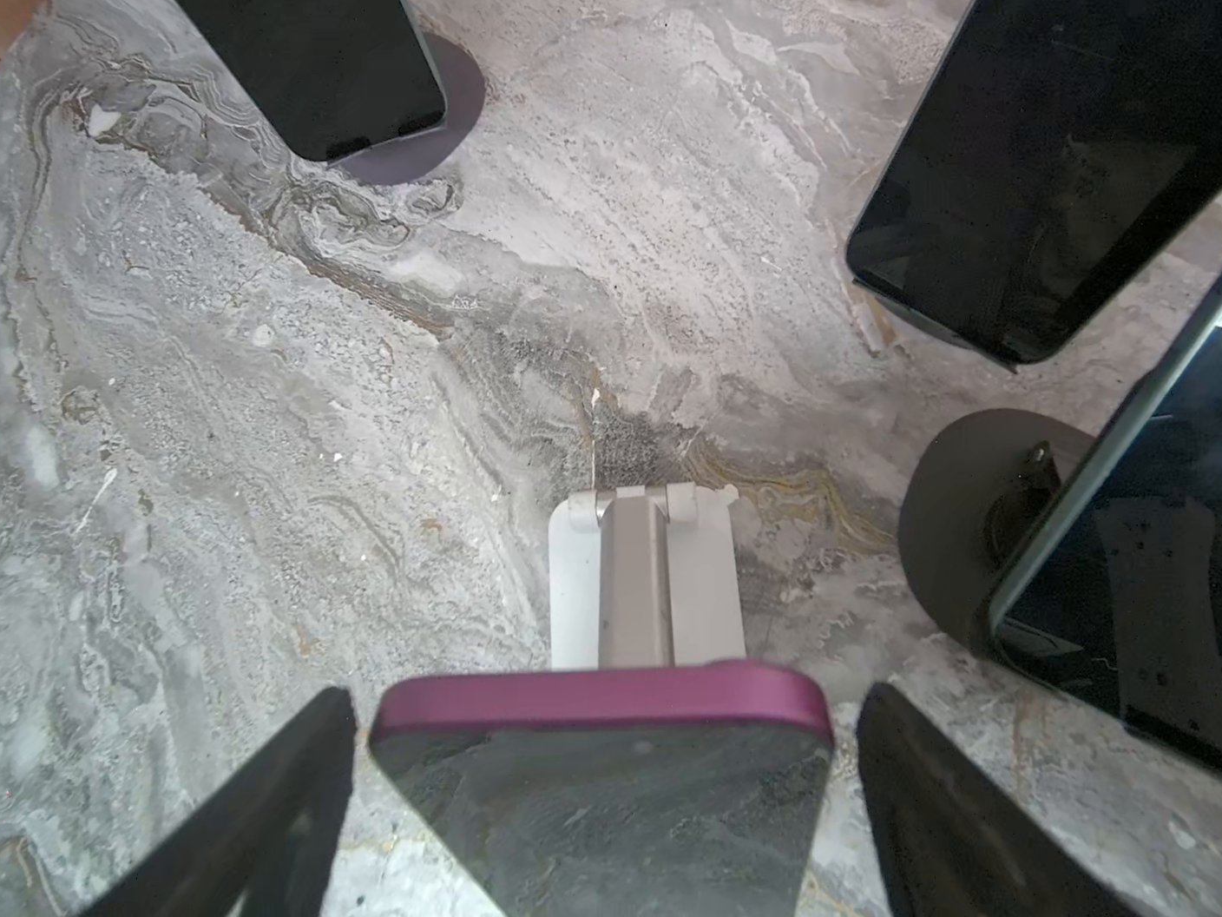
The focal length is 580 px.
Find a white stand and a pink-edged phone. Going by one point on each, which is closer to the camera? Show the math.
White stand: at (641, 560), depth ≈ 18.1 cm
Pink-edged phone: at (613, 792), depth ≈ 9.5 cm
Compare the depths: 9.5 < 18.1
Closer: pink-edged phone
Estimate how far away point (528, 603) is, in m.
0.217
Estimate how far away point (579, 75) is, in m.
0.285
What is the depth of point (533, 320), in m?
0.251
